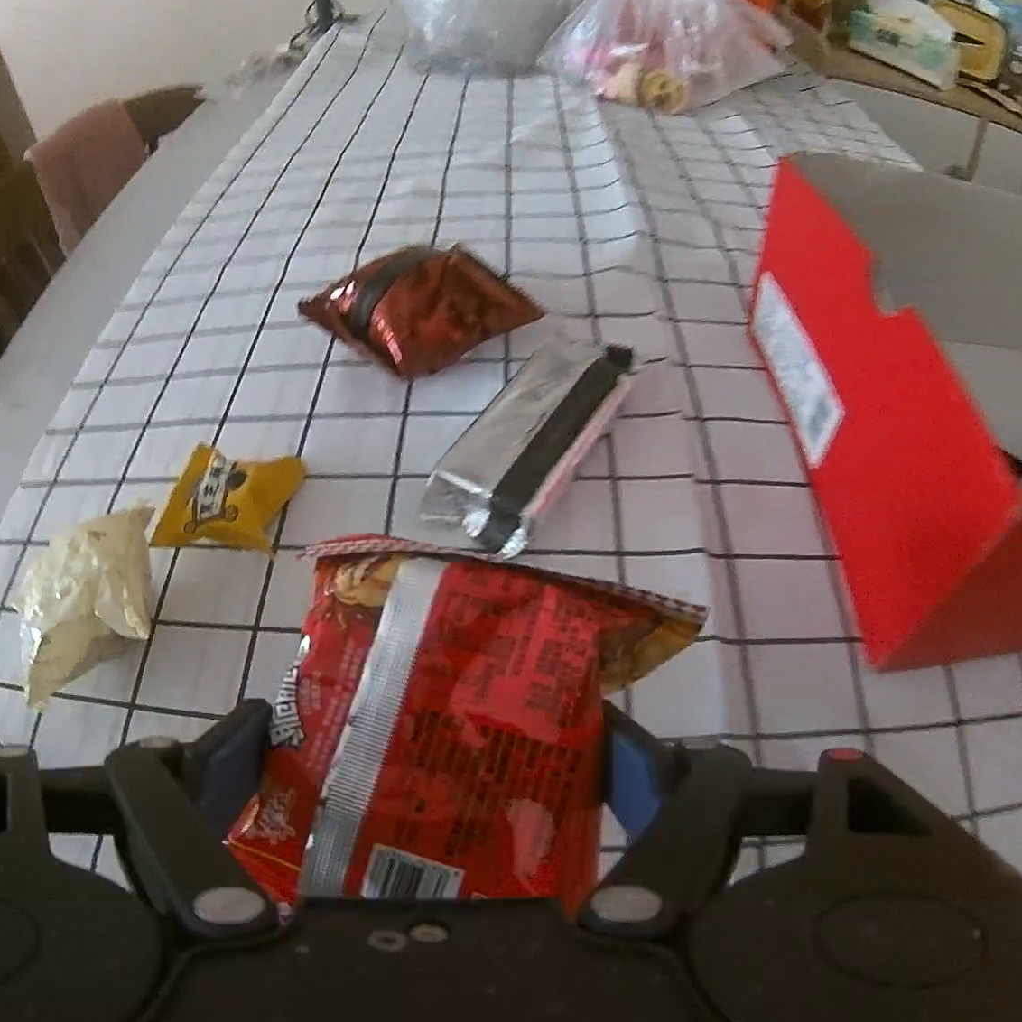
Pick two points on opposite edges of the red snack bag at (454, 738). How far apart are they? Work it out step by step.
Actual span ≈ 6.3 cm
Endpoints: (283, 687), (600, 783)
Span in pixels = √((600 − 283)² + (783 − 687)²) = 331 px
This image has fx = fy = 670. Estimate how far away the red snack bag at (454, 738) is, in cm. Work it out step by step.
Depth = focal length × actual span / span in pixels = 670 × 6.3 / 331 = 12.8 cm
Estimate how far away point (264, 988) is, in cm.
4.6
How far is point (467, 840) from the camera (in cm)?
10.8
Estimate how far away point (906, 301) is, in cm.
29.0
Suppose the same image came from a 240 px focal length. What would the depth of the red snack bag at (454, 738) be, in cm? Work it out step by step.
Depth = focal length × actual span / span in pixels = 240 × 6.3 / 331 = 4.6 cm
